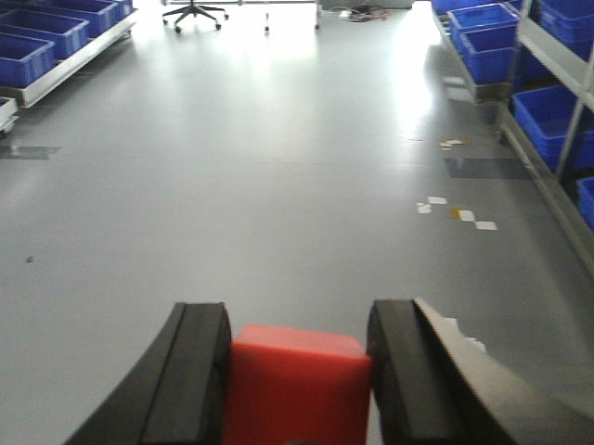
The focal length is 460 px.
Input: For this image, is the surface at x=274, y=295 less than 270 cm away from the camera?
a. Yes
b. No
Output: a
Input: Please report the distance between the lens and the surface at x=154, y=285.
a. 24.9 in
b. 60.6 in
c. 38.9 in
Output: b
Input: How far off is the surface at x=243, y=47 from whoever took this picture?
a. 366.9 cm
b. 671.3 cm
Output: a
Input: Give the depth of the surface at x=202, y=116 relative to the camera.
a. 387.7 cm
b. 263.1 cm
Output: b
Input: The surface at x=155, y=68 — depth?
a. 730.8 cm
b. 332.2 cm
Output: b
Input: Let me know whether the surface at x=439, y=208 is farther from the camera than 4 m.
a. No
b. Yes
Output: a
